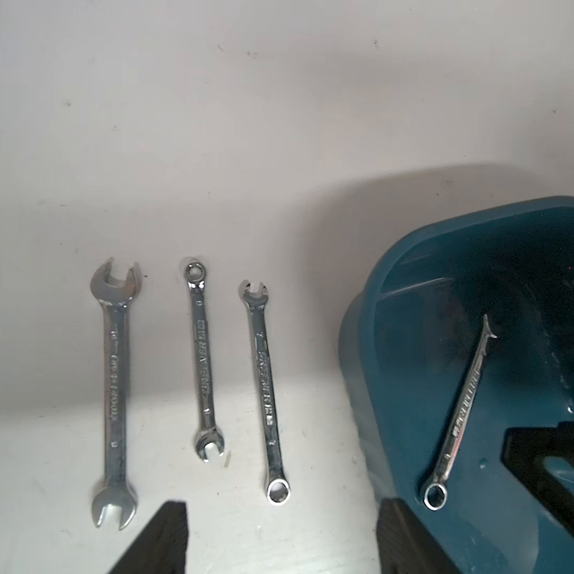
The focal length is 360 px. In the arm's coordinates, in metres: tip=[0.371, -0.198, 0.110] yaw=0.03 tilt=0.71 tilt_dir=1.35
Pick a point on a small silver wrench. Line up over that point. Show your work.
Small silver wrench: pixel (434, 488)
Going straight down, the gripper lands at: (249, 455)
Gap right in the image ≈ 0.103 m
Gap up in the image ≈ -0.020 m
Image right, in the arm's axes = (cos(yaw), sin(yaw)) = (cos(0.03), sin(0.03)) = (1.000, 0.030)
Image up, in the arm's axes = (-sin(yaw), cos(yaw)) = (-0.030, 1.000)
Move = gap right * image right + gap up * image up = 0.103 * (1.000, 0.030) + (-0.020) * (-0.030, 1.000) = (0.104, -0.017) m
Goal = tip + move = (0.371, -0.198) + (0.104, -0.017) = (0.475, -0.215) m
Distance to move = sqrt(0.104^2 + (-0.017)^2) = 0.105 m
Lined up before moving (within 0.02 m)? 0.105 >= 0.02, so no
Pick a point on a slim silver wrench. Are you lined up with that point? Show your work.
Slim silver wrench: pixel (208, 435)
Going straight down, the gripper lands at: (249, 455)
Gap right in the image ≈ -0.022 m
Gap up in the image ≈ 0.010 m
Image right, in the arm's axes = (cos(yaw), sin(yaw)) = (cos(0.03), sin(0.03)) = (1.000, 0.030)
Image up, in the arm's axes = (-sin(yaw), cos(yaw)) = (-0.030, 1.000)
Move = gap right * image right + gap up * image up = -0.022 * (1.000, 0.030) + 0.010 * (-0.030, 1.000) = (-0.022, 0.009) m
Goal = tip + move = (0.371, -0.198) + (-0.022, 0.009) = (0.349, -0.189) m
Distance to move = sqrt((-0.022)^2 + 0.009^2) = 0.024 m
Lined up (within 0.02 m)? 0.024 >= 0.02, so no
